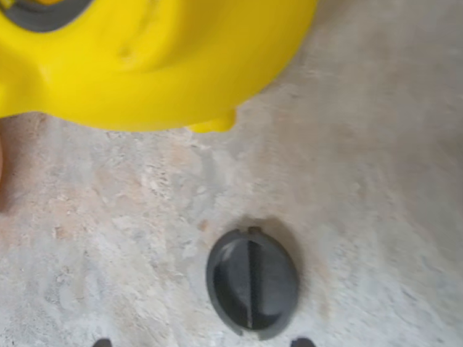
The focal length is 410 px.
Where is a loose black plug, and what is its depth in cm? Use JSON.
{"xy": [251, 283], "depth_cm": 15.6}
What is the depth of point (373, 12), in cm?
14.0
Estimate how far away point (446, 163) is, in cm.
12.7
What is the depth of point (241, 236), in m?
0.157
